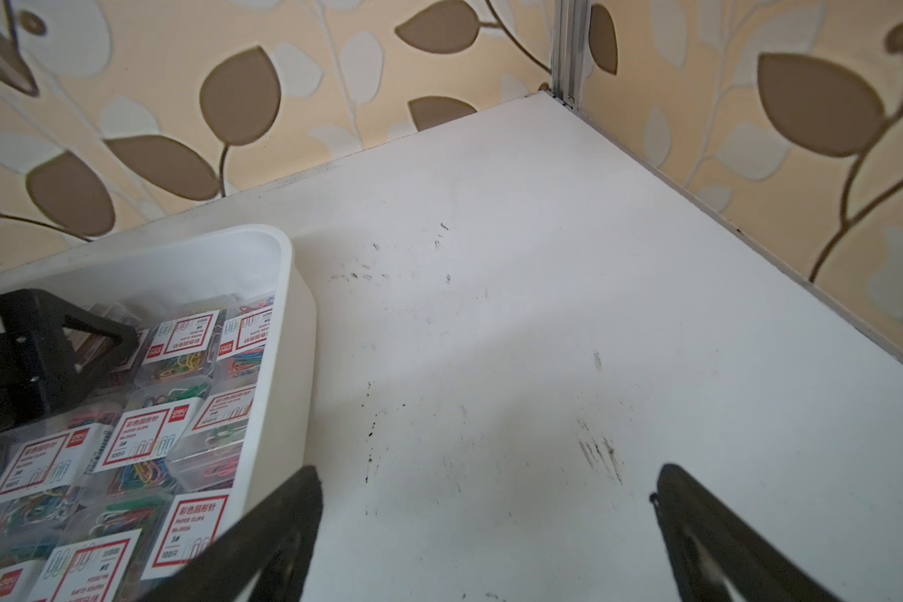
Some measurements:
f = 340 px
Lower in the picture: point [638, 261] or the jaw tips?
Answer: the jaw tips
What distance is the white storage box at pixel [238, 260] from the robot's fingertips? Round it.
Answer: ~29 centimeters
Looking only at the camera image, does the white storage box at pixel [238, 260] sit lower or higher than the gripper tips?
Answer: higher
